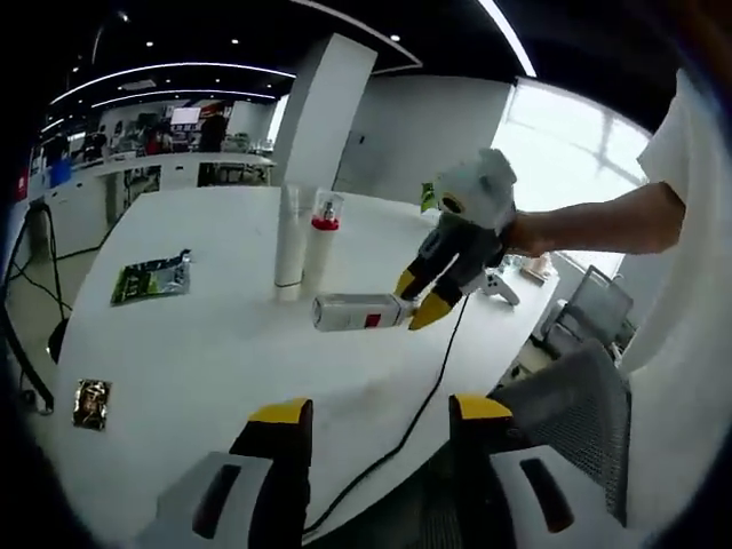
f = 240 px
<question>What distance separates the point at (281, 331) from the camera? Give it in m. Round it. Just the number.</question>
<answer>0.30</answer>
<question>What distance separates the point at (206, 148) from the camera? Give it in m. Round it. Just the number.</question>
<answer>2.63</answer>
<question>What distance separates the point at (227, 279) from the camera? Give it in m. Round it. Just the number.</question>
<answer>0.35</answer>
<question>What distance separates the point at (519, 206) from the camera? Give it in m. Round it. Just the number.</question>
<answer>2.05</answer>
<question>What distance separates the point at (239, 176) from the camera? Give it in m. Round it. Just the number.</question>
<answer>3.22</answer>
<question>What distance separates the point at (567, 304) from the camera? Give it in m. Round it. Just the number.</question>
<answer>1.23</answer>
